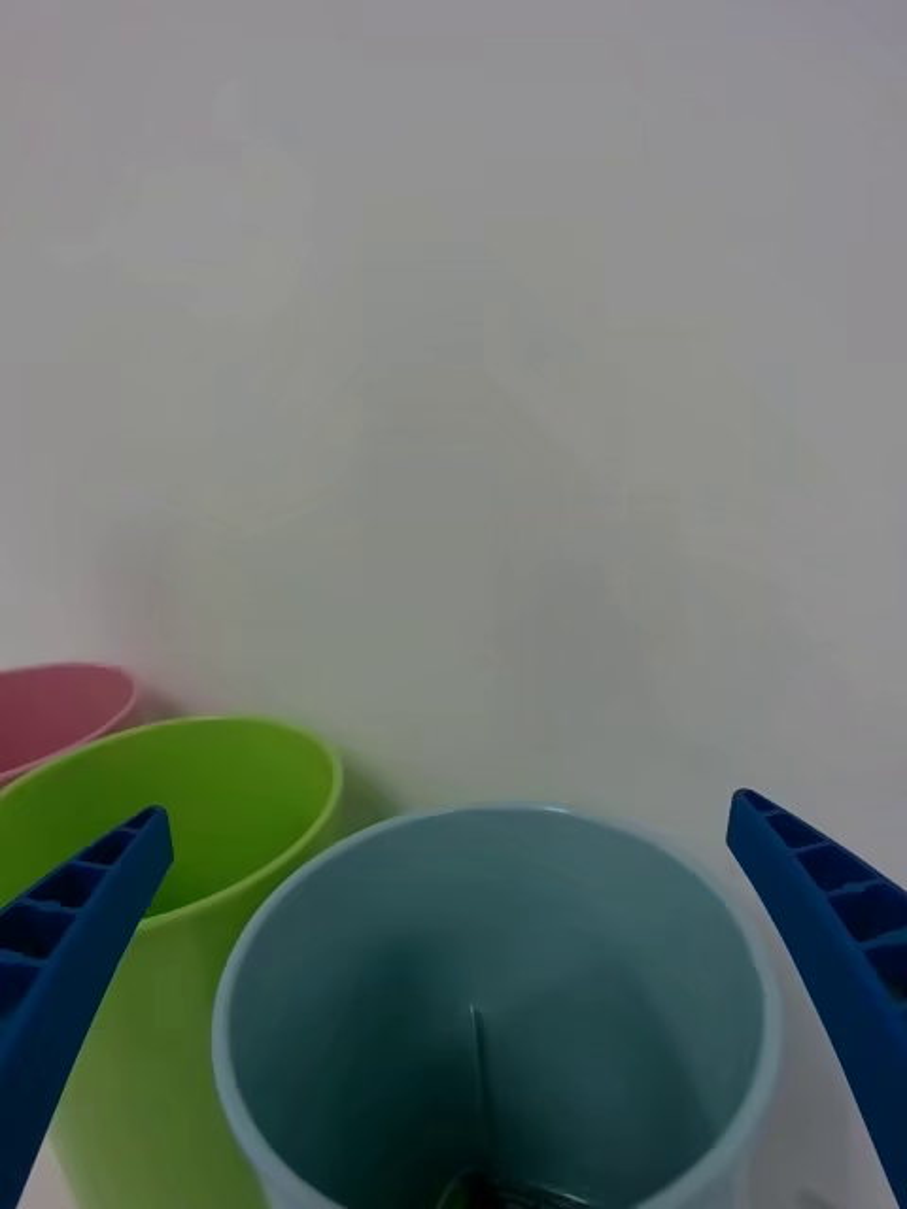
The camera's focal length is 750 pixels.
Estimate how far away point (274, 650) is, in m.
0.398
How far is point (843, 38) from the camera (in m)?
0.191
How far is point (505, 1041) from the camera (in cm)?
31.9
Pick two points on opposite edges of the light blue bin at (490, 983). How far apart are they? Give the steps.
True size ≈ 16.0 cm
Opposite edges: (216, 1007), (777, 1007)
Size in the image = 777 − 216 = 561 px
